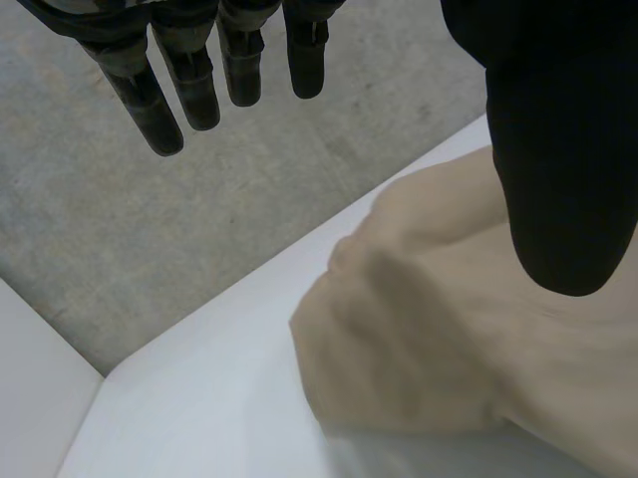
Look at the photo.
the spot at pixel (201, 352) depth value: 558 mm
the spot at pixel (265, 176) to the spot at pixel (201, 352) dist: 323 mm
the spot at pixel (59, 262) depth estimate: 661 mm
depth reading for the spot at pixel (141, 154): 651 mm
the spot at pixel (265, 176) distance from viewpoint: 710 mm
